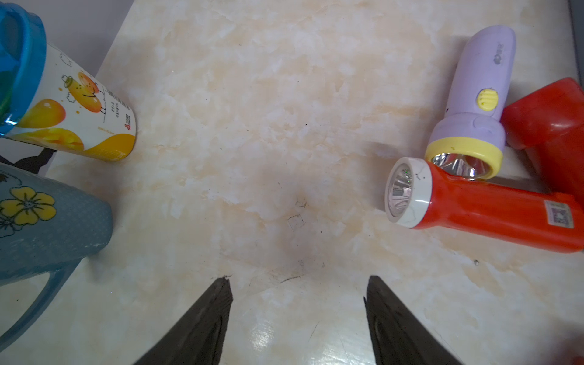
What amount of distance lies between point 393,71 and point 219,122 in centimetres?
18.5

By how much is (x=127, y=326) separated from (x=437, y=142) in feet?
0.948

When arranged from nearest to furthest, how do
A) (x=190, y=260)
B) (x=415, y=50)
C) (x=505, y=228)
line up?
(x=505, y=228) < (x=190, y=260) < (x=415, y=50)

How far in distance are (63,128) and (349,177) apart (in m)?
0.231

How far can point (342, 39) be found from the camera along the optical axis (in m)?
0.223

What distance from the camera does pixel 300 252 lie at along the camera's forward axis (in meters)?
0.173

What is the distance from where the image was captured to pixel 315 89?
8.30 inches

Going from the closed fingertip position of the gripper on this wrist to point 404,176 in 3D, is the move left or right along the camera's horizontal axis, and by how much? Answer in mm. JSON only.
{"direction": "right", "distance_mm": 80}

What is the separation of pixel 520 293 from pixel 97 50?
499mm

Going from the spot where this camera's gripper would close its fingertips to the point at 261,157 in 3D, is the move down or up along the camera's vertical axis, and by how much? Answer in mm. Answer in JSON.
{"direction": "up", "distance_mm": 68}

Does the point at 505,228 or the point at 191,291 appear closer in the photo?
the point at 505,228

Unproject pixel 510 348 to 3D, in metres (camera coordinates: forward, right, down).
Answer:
(0.140, 0.149, 0.111)

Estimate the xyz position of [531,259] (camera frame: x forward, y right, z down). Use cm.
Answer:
(15.0, 17.6, 5.8)

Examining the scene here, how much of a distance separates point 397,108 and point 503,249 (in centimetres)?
13.4

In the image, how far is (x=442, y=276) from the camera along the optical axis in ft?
0.509

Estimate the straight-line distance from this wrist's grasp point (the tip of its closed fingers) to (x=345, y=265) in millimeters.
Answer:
84

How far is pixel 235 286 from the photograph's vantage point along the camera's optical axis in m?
0.172

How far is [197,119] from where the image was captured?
22.0 cm

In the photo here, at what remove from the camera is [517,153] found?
0.559ft

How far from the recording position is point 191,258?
18.3cm

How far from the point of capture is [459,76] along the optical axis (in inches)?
6.59

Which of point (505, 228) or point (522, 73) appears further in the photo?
point (522, 73)

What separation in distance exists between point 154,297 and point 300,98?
21.9cm

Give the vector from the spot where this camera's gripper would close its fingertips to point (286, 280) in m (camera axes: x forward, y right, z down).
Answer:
(0.073, -0.006, 0.030)

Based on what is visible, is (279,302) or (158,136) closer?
(279,302)

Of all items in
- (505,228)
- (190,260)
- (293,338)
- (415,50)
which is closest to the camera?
(505,228)

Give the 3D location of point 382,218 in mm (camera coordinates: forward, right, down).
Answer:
(171, 74, 33)
